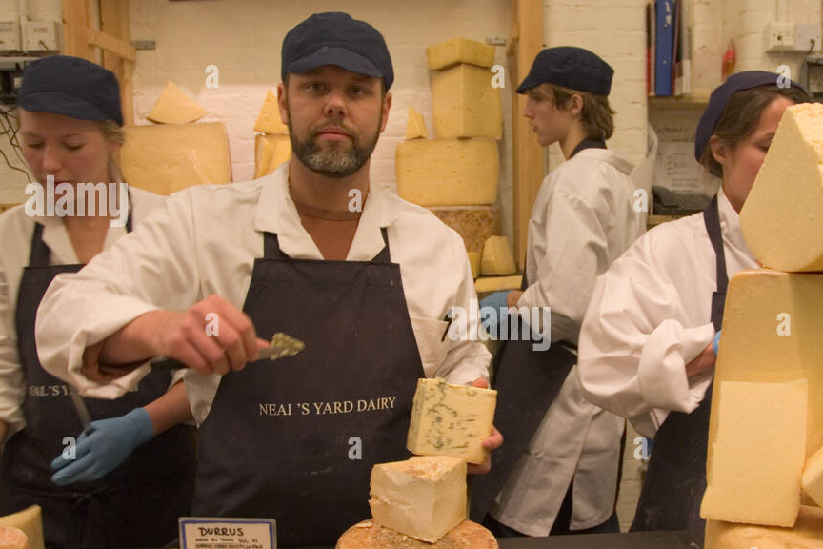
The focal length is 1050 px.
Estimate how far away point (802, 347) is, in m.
1.089
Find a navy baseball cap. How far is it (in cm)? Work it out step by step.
Pixel: (336, 47)
Edge pixels: (284, 41), (391, 55)
Span in the image = √((391 − 284)² + (55 − 41)²) = 108 px
True span ≈ 17.0 cm
Depth = focal length × true span ÷ span in the image = 1050 × 17.0 ÷ 108 = 165.3 cm
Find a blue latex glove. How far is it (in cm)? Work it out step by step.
Pixel: (104, 447)
Edge pixels: (52, 482), (150, 416)
Span in the image = √((150 − 52)² + (482 − 416)²) = 118 px
True span ≈ 19.7 cm
Depth = focal length × true span ÷ span in the image = 1050 × 19.7 ÷ 118 = 175.3 cm
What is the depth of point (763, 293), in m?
1.096
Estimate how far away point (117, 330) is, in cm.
146.0
